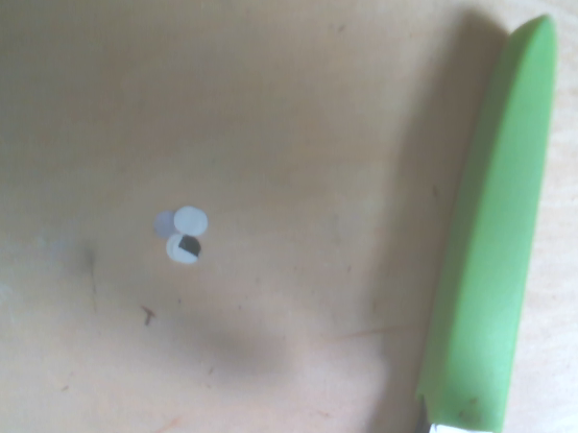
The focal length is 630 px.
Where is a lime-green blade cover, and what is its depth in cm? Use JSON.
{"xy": [466, 366], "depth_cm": 17.8}
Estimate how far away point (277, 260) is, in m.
0.189
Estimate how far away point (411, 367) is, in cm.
19.1
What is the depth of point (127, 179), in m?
0.187
